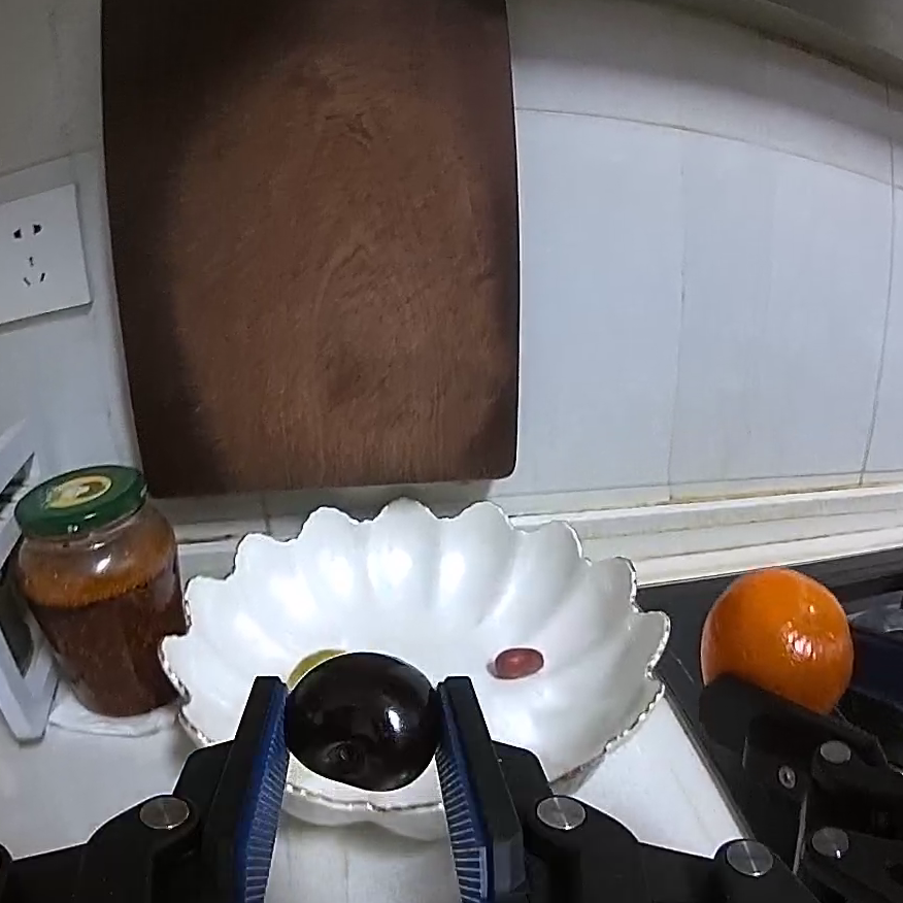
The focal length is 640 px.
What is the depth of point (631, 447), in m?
0.479
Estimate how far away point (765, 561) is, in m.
0.486
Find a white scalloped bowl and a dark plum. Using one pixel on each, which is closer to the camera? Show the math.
White scalloped bowl: at (405, 582), depth ≈ 46.4 cm
Dark plum: at (365, 717), depth ≈ 10.9 cm
Compare the depths: 10.9 < 46.4
Closer: dark plum
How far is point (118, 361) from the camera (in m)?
0.426
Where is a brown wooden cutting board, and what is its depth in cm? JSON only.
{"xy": [313, 145], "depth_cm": 34.2}
